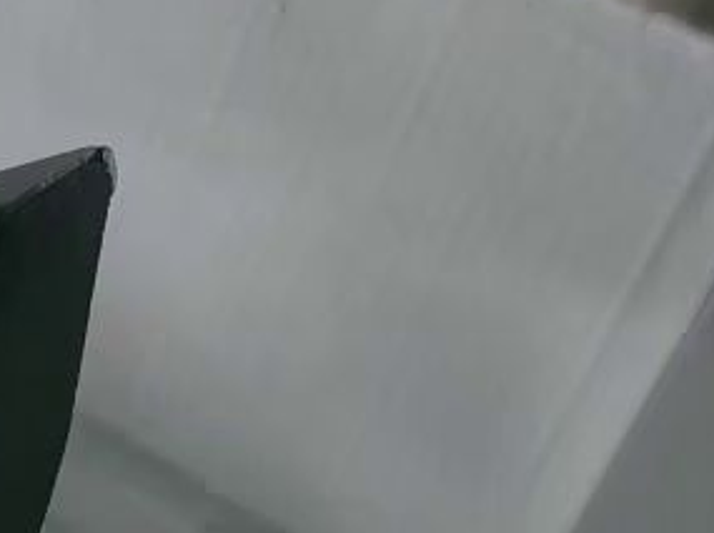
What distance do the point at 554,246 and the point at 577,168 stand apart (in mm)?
13

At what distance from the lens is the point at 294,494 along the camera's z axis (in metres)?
0.188

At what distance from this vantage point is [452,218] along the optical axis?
0.540ft

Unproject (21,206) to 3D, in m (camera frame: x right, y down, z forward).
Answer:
(-0.027, -0.005, 0.079)

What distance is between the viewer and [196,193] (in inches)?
6.99

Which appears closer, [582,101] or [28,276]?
[28,276]

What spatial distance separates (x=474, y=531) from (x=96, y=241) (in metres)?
0.101

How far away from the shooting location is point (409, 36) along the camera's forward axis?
0.159m

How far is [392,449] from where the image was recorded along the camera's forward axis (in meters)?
0.179

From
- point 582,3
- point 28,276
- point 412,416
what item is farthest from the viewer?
point 412,416

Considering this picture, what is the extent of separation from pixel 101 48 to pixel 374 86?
0.052m

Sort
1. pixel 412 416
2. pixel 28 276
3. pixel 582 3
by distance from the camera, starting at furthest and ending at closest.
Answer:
1. pixel 412 416
2. pixel 582 3
3. pixel 28 276

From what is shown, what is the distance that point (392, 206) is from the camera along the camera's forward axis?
16.7 centimetres

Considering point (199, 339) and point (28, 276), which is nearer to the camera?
point (28, 276)

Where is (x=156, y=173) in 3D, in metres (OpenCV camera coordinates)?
(-0.036, -0.017, 0.179)

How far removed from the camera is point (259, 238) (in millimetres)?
176

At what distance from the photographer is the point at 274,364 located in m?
0.181

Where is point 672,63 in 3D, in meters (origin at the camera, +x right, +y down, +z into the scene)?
(0.049, -0.031, 0.149)

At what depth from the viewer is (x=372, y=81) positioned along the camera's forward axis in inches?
6.40

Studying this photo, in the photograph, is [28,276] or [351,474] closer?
[28,276]

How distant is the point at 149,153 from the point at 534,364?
77 mm

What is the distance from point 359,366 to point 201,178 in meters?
0.043
